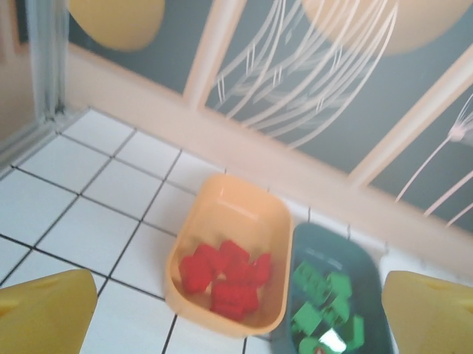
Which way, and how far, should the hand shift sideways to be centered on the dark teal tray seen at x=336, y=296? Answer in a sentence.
Laterally, the dark teal tray seen at x=336, y=296 lies away from the gripper tips by 15.9 cm right.

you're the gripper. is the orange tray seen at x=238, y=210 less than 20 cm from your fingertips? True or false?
False

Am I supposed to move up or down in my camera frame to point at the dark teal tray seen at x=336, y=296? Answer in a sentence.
The gripper, to aim squarely at the dark teal tray seen at x=336, y=296, must move in the image down.

